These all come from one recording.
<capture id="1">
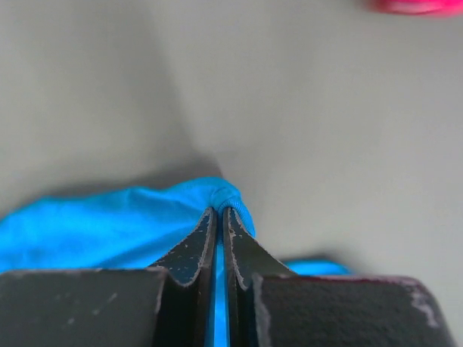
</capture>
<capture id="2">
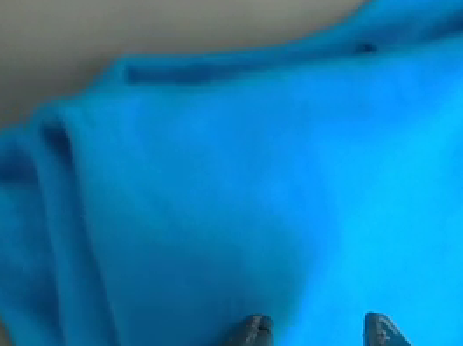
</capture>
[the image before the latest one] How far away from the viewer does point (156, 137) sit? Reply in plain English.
I'd say 6.3in.
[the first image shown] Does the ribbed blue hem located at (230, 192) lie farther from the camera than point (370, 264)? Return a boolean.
false
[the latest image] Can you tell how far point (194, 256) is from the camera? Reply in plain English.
5.7in from the camera.
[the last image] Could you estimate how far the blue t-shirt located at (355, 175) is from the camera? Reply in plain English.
It's 6.7in away.
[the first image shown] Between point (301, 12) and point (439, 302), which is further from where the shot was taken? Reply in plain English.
Point (439, 302) lies farther out.
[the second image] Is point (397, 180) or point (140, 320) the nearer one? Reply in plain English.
Point (140, 320), I think.
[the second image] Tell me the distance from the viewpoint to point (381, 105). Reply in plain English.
Roughly 6.8in.
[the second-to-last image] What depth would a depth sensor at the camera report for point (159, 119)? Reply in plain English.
It's about 6.2in away.
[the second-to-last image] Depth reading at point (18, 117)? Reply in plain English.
I'd estimate 6.0in.
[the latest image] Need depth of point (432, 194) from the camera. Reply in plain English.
It's about 7.4in away.
